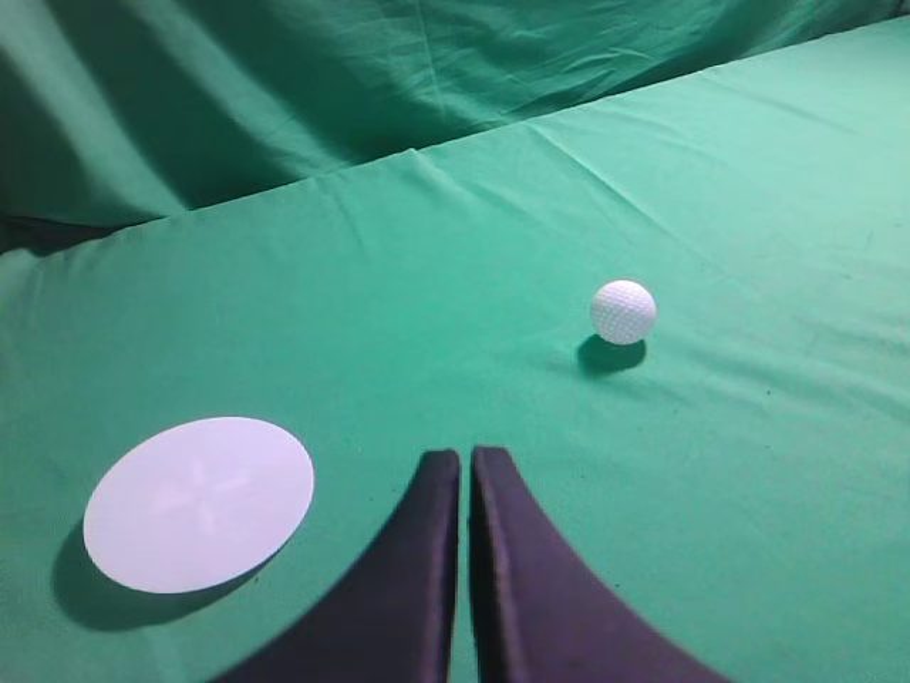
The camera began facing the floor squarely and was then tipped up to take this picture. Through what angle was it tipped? 53 deg
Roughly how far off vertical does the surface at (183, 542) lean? 84 deg
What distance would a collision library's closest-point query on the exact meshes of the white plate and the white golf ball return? 186 millimeters
